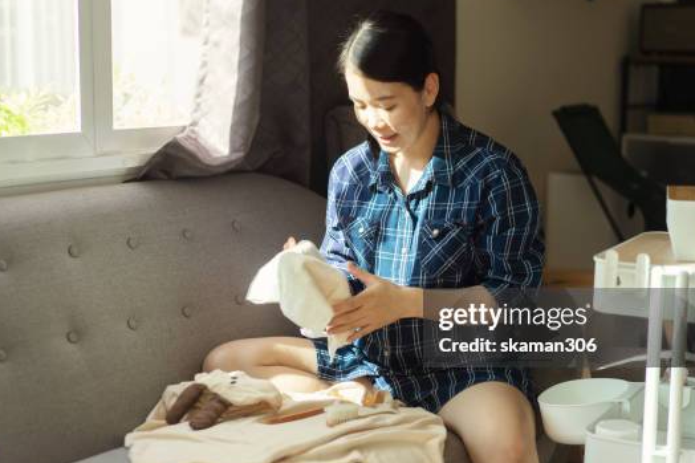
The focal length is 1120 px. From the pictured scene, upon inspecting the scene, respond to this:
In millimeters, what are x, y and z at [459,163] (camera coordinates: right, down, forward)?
(216, -131, 2158)

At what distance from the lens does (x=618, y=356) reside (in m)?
2.53

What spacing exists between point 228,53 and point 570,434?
1.17 meters

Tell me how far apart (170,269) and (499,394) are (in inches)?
27.7

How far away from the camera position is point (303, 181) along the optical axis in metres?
2.76

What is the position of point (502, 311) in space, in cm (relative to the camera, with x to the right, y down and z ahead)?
(29, 15, 212)

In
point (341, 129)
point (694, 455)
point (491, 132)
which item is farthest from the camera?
point (491, 132)

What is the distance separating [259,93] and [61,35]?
1.53 feet

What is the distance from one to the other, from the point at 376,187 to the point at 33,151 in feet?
2.29

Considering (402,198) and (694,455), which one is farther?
(402,198)

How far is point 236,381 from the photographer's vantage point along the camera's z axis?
6.80 ft

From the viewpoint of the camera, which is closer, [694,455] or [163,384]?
[694,455]

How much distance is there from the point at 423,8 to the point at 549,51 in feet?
4.50

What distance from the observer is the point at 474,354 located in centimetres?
214

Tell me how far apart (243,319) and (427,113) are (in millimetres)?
597

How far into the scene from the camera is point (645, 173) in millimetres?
4838

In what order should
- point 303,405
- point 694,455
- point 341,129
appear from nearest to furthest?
point 694,455 → point 303,405 → point 341,129

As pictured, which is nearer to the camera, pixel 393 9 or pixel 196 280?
pixel 196 280

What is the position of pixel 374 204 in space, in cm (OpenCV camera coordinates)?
(5, -5, 223)

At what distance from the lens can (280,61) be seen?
2.68 metres

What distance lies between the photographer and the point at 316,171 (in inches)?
113

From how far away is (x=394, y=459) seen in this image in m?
1.89

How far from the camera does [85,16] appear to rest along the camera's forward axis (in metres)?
2.34
